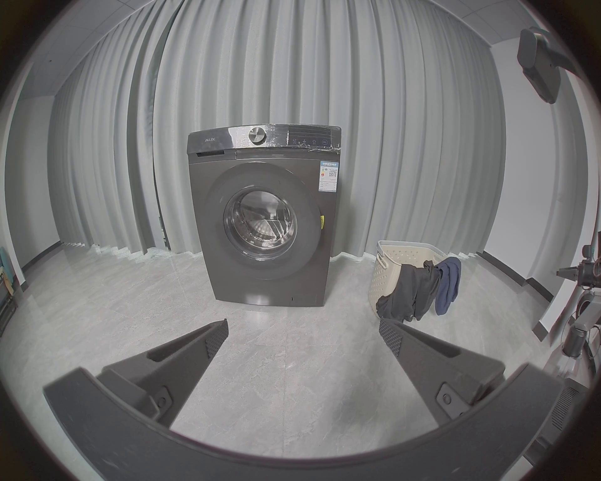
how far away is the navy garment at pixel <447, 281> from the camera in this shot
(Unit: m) 0.578 metres
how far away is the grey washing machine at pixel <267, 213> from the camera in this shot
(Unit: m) 0.671 metres
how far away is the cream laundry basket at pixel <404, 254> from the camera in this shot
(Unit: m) 0.840 metres
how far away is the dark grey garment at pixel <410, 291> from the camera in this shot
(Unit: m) 0.576 metres
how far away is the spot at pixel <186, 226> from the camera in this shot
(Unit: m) 1.173 metres
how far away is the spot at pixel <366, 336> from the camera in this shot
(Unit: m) 0.665 metres
